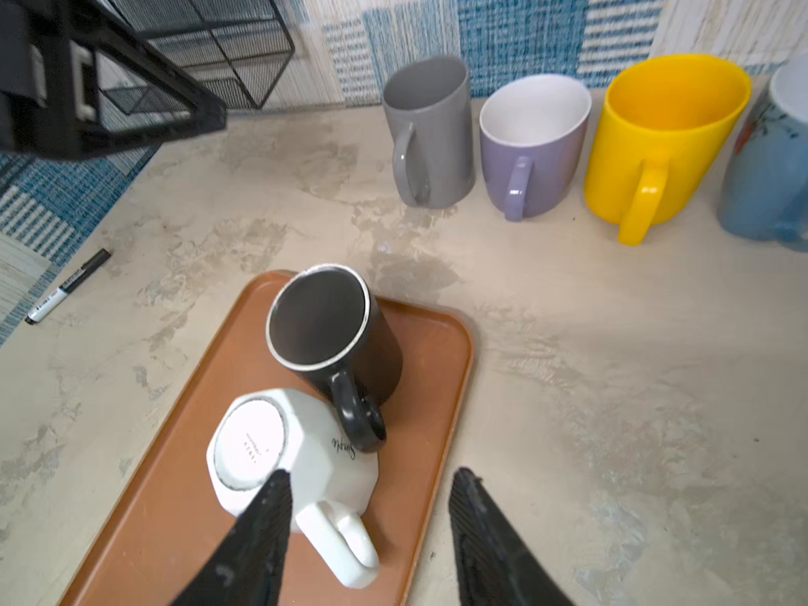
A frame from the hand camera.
Q1. gripper to the light blue mug at (768, 192): go left or go right?
A1. right

Q2. am i left of the black mug at (331, 338)
A2. no

Q3. Compute the x-y correction (gripper frame, no approach) needed to point the gripper at the grey mug at (425, 92). (Unit: mm)
A3. 59 mm right / 104 mm up

Q4. Going 300 mm along the direction the fingers point: short of the light blue mug at (768, 192) still?
A4. no

Q5. From the wrist camera view, is the white mug at (280, 429) on the gripper's left side?
A5. yes

Q6. What forward distance along the tool axis separates the fingertips from the grey mug at (425, 92) (mm)?
A6. 333 mm

Q7. How much further along its pointing direction must the tool tip go to reach the level of the white mug at (280, 429) (mm)?
A7. 77 mm

Q8. Please estimate how far the black mug at (331, 338) lies ahead of the gripper tips along its pointing axis. (Unit: mm)
A8. 130 mm

